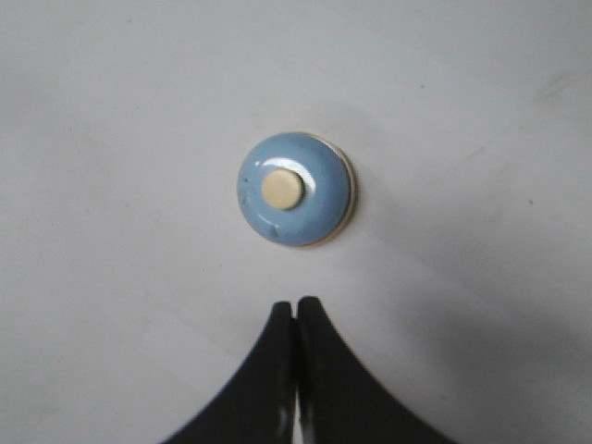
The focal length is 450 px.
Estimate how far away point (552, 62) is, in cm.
23.4
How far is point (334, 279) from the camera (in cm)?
25.4
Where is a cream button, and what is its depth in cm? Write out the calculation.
Position in the image: (282, 187)
Endpoints: (261, 189), (302, 189)
Size in the image = 302 - 261 = 41 px
True size ~ 2.0 cm
Depth = focal length * true size / size in the image = 450 * 2.0 / 41 = 22.0 cm
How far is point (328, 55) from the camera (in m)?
0.255
